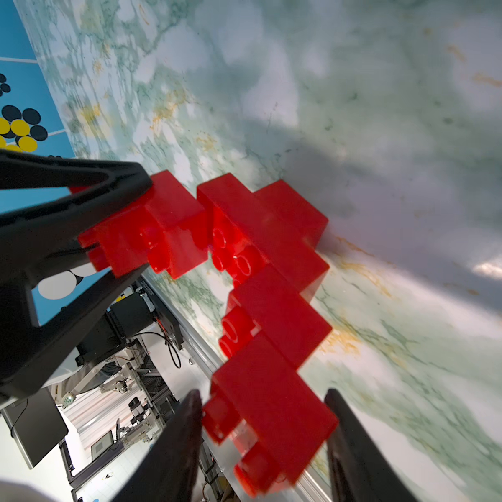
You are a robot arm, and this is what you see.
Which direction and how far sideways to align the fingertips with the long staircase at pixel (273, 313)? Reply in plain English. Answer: Roughly 0.5 centimeters right for the long staircase at pixel (273, 313).
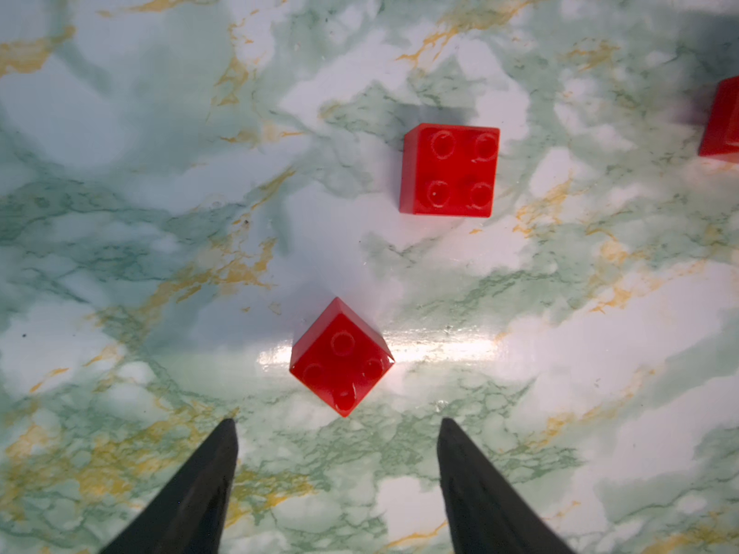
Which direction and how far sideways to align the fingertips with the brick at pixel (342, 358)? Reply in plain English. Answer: Roughly 0.4 centimeters right for the brick at pixel (342, 358).
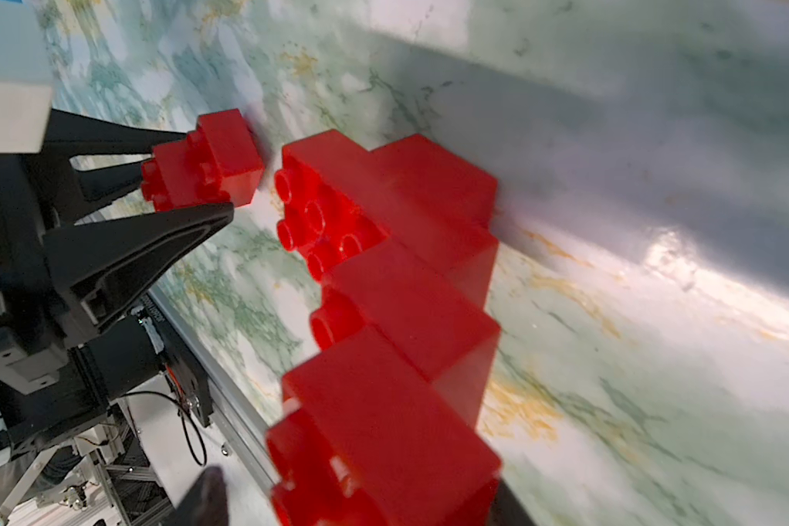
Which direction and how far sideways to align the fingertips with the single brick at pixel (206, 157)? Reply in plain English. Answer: Roughly 5.7 centimeters left for the single brick at pixel (206, 157).
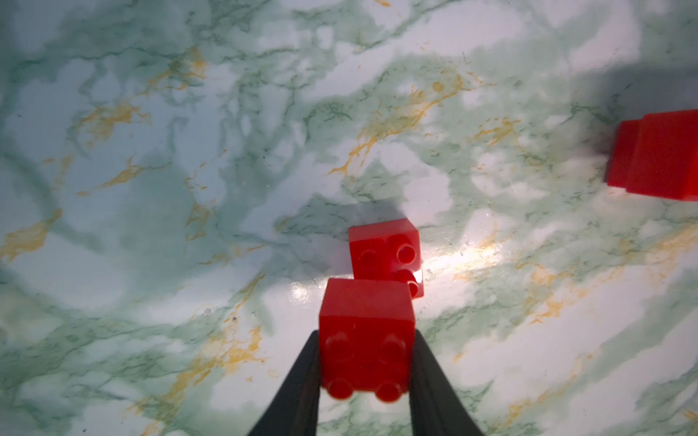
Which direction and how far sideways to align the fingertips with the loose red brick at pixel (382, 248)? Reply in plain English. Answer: Roughly 1.0 centimeters right for the loose red brick at pixel (382, 248).
